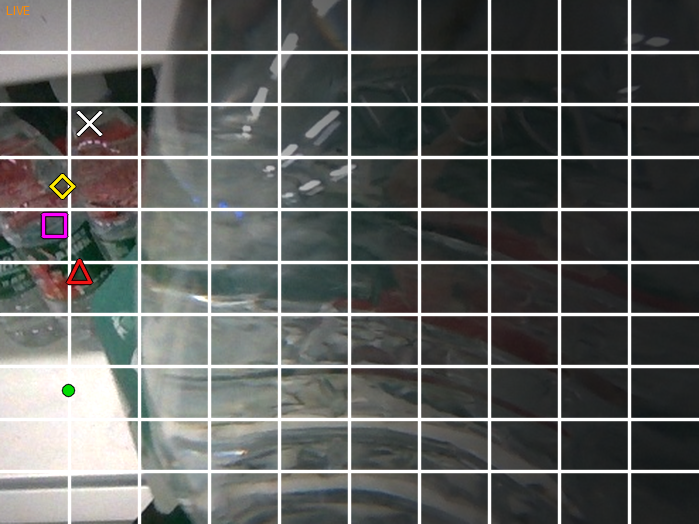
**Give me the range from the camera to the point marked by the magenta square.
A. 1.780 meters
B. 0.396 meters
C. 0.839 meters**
B.

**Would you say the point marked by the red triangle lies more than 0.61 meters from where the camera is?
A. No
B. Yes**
A.

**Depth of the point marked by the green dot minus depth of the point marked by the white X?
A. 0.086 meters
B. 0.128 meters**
A.

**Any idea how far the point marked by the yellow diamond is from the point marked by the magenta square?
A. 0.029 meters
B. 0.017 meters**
A.

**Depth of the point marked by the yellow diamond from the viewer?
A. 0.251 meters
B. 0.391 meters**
B.

